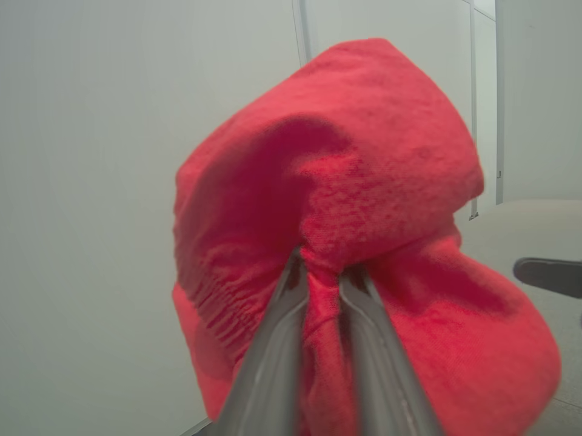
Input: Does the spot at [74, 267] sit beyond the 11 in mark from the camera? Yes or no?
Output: Yes.
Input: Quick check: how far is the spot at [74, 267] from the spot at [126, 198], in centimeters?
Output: Somewhere around 14 cm.
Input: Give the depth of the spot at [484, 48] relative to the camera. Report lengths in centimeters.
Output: The depth is 124 cm.
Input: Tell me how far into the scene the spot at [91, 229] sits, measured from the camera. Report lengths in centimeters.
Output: I'd say 53 cm.
